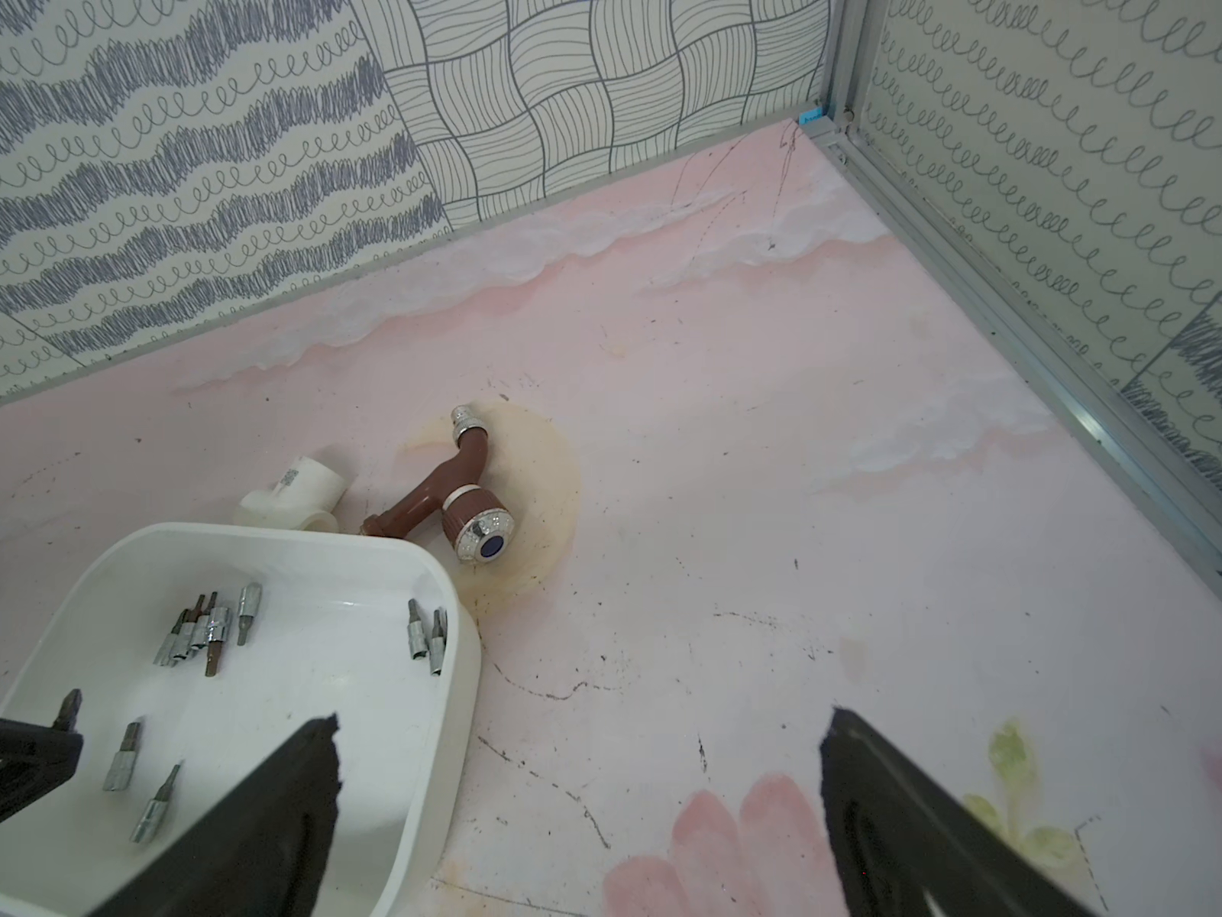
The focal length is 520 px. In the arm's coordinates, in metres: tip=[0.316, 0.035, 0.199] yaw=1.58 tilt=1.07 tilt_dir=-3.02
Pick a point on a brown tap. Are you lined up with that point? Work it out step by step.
Brown tap: pixel (476, 517)
Where the gripper would land if it went straight down: (655, 790)
Offset right in the picture ≈ -0.088 m
Offset up in the picture ≈ 0.122 m
Picture right, in the arm's axes = (cos(yaw), sin(yaw)) = (cos(1.58), sin(1.58)) = (-0.009, 1.000)
Picture up, in the arm's axes = (-sin(yaw), cos(yaw)) = (-1.000, -0.009)
Move = offset right × picture right + offset up × picture up = -0.088 × (-0.009, 1.000) + 0.122 × (-1.000, -0.009) = (-0.121, -0.089) m
New position = tip + move = (0.316, 0.035) + (-0.121, -0.089) = (0.195, -0.054) m
Length of the move = √((-0.121)² + (-0.089)²) = 0.150 m
Lined up (within 0.02 m)? 0.150 ≥ 0.02, so no
